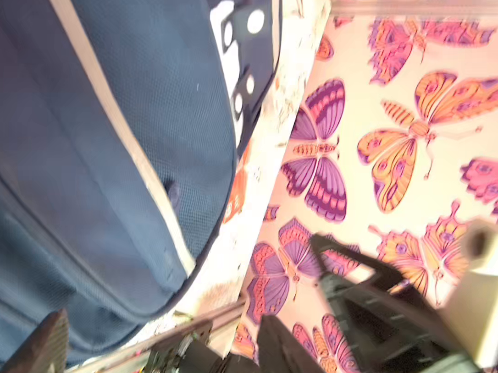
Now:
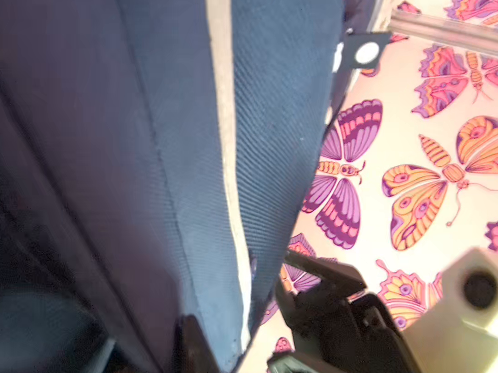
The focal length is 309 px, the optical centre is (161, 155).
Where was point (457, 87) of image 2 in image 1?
[404, 51]
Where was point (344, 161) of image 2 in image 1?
[320, 140]
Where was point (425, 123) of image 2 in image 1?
[384, 89]
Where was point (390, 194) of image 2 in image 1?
[367, 161]
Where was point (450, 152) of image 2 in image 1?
[412, 111]
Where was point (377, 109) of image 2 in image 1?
[339, 86]
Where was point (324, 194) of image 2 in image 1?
[308, 175]
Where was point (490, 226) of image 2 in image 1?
[463, 169]
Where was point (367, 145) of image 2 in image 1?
[337, 121]
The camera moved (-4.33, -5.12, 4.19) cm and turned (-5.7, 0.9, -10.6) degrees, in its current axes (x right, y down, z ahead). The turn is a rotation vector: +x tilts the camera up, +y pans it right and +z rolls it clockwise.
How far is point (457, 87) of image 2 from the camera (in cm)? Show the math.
In image 1: (404, 51)
Lens distortion: small, but non-square pixels can throw off triangulation
Depth ≈ 65.4 cm
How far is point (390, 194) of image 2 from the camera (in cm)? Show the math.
In image 1: (367, 161)
Lens distortion: small
Without the rotation = (367, 161) rotated by (5.7, -0.9, 10.6) degrees = (358, 167)
Shift in x = 358 − 390 = -32 px
Pixels from centre = 358 − 161 = 197 px
Depth = (focal length × move right − pixels from centre × move ahead) ÷ shift = (309 × (-4.33) − 197 × 4.19) ÷ (-32) = (-1337.97 − 825.43) ÷ (-32) = -2163.4 ÷ (-32) = 67.6 cm
